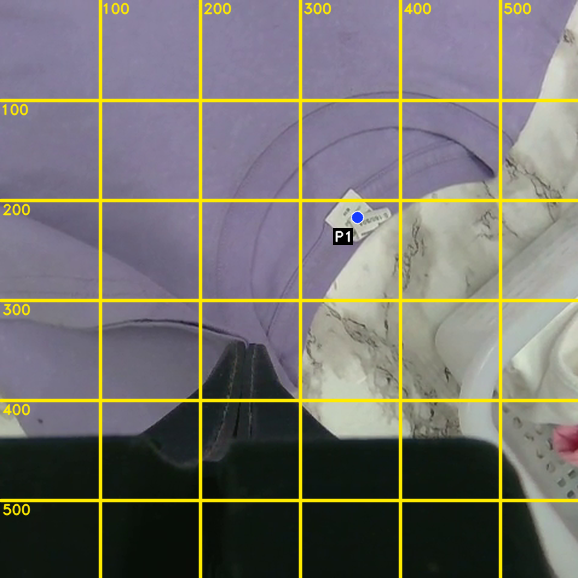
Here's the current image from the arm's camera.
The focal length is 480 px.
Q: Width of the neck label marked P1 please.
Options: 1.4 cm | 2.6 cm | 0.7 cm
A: 2.6 cm
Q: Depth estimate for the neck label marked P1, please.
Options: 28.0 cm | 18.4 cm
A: 28.0 cm
